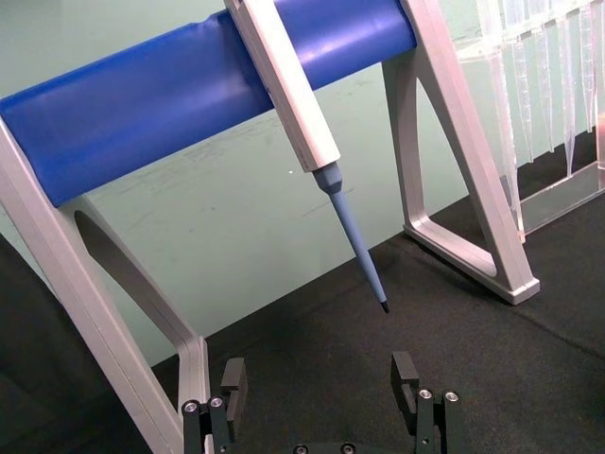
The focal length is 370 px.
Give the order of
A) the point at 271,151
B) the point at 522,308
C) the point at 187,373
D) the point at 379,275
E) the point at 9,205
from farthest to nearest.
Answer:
1. the point at 271,151
2. the point at 379,275
3. the point at 187,373
4. the point at 522,308
5. the point at 9,205

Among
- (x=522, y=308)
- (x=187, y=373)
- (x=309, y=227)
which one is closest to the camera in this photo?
(x=522, y=308)

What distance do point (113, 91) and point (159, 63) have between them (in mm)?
33

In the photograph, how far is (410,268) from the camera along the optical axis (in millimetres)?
384

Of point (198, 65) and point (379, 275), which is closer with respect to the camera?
point (198, 65)

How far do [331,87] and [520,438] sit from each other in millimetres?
601

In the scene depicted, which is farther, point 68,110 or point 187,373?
point 187,373

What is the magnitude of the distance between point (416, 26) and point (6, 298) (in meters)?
0.63

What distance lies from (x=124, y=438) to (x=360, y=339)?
0.23m

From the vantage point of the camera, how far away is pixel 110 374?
236 millimetres

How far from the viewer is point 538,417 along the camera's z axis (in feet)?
0.72

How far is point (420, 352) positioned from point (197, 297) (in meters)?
0.52

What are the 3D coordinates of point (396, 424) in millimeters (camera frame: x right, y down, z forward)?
(62, 136, 248)

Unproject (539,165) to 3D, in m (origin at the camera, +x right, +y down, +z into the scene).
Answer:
(0.295, -0.069, 0.463)

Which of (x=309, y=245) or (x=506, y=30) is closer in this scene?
(x=506, y=30)

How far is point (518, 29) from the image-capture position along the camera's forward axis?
1.005 feet

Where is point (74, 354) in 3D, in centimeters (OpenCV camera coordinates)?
(-36.4, 21.0, 58.4)

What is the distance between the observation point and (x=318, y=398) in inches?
11.32

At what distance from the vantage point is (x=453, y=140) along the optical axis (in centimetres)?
27.2

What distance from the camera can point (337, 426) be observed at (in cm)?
26.0

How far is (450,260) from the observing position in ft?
1.18

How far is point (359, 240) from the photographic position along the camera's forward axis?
248 millimetres

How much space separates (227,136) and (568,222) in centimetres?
50.9
